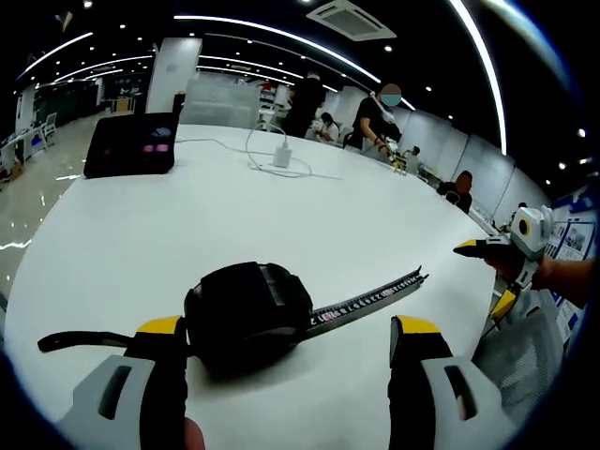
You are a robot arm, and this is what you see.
<question>Is the spot at (429, 280) at less than 0.62 m from the camera? Reply YES or NO.</question>
<answer>YES</answer>
<question>Say the depth of the spot at (318, 221). (Unit: metres)</question>
<answer>0.358</answer>
<question>How far away from the viewer does the spot at (207, 197) sit? (Unit: metres)</question>
<answer>0.323</answer>
<question>What's the depth of the spot at (242, 210) in this frame? (Unit: metres)</question>
<answer>0.319</answer>
<question>Tell me if the spot at (324, 135) is nearer to the camera than 1 m. Reply YES or NO.</question>
<answer>NO</answer>
